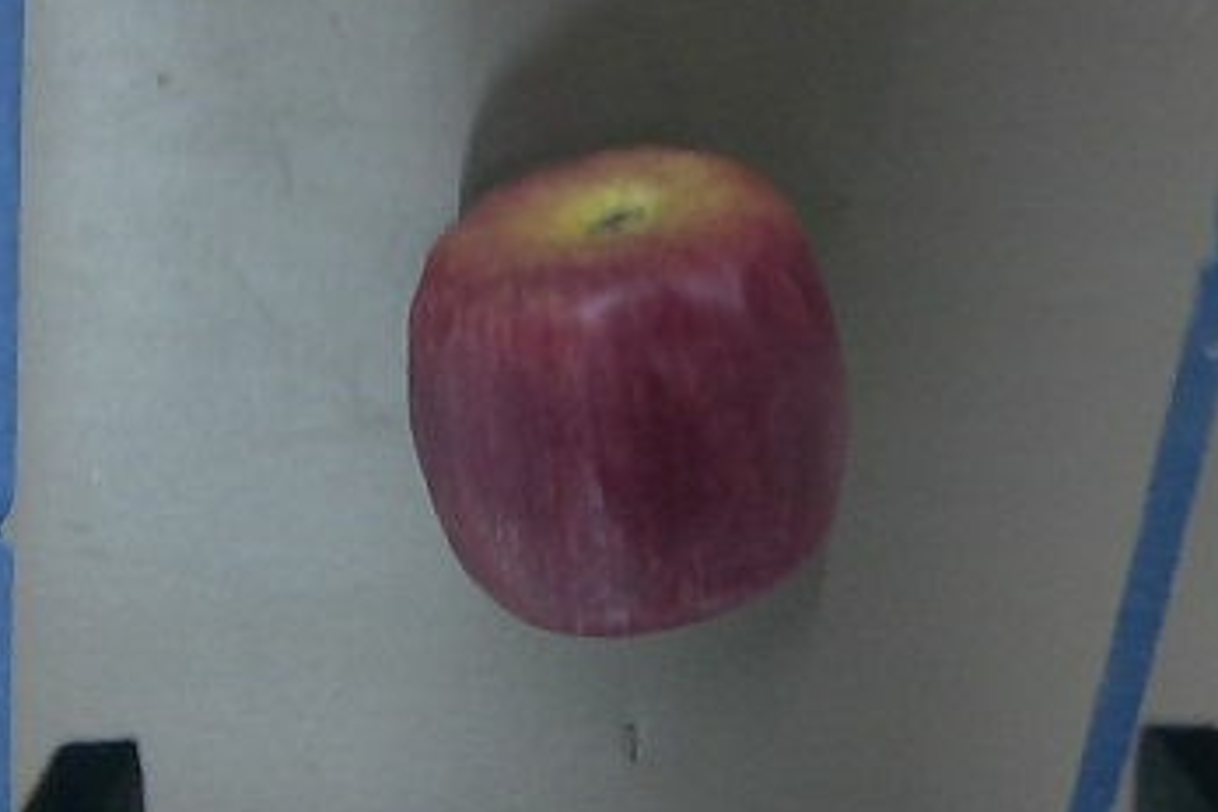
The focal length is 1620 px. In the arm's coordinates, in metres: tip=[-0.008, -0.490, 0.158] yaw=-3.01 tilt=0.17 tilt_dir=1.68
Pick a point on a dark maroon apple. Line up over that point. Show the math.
Dark maroon apple: at (621, 327)
Spot straight below the gripper: (588, 388)
Offset right in the image ≈ 0.005 m
Offset up in the image ≈ 0.009 m
Image right, in the arm's axes = (cos(yaw), sin(yaw)) = (cos(-3.01), sin(-3.01)) = (-0.991, -0.131)
Image up, in the arm's axes = (-sin(yaw), cos(yaw)) = (0.131, -0.991)
Move = offset right × image right + offset up × image up = 0.005 × (-0.991, -0.131) + 0.009 × (0.131, -0.991) = (-0.004, -0.010) m
Target = tip + move = (-0.008, -0.490) + (-0.004, -0.010) = (-0.012, -0.500) m
Length of the move = √((-0.004)² + (-0.010)²) = 0.011 m
Lined up before moving (within 0.02 m)? 0.011 < 0.02, so yes
